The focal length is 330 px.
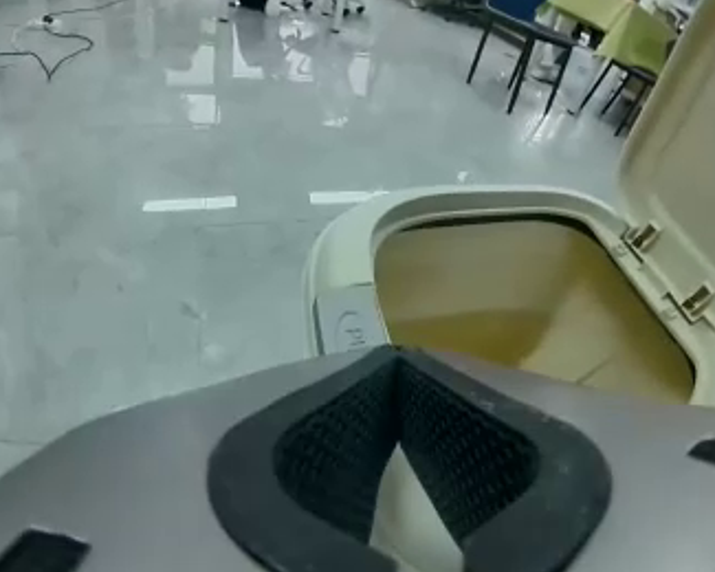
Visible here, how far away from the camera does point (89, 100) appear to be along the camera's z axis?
0.826 metres

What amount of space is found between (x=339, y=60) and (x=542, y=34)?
978 mm

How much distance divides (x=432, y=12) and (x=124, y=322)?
4.269 metres

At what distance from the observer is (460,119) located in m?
1.206

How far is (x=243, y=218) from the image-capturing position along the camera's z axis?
69.5cm

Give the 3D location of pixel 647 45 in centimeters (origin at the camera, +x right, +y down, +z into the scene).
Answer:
(172.3, -130.9, 117.7)

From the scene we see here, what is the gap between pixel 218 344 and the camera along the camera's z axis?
1.772 feet

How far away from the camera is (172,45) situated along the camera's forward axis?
1.161 m

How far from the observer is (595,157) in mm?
1303

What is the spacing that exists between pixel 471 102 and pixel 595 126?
3.199 ft

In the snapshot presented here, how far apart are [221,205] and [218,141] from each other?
0.258 m

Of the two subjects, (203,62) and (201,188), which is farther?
(203,62)

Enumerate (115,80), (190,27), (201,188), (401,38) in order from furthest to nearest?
(401,38) → (190,27) → (115,80) → (201,188)

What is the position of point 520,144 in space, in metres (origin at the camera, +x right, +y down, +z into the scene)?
(0.678, -0.564, 1.189)

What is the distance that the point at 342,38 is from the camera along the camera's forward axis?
1599 mm

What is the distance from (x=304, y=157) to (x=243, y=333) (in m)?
0.522

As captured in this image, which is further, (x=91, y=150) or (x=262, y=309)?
(x=91, y=150)

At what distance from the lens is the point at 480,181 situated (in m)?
0.961

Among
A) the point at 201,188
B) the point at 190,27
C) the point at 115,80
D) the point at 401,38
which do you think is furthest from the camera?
the point at 401,38

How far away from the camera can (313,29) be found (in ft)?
5.280

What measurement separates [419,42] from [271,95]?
1.527 meters

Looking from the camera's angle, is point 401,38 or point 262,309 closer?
point 262,309

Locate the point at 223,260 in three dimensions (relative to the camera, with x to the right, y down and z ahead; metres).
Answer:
(-0.256, -0.040, 0.627)
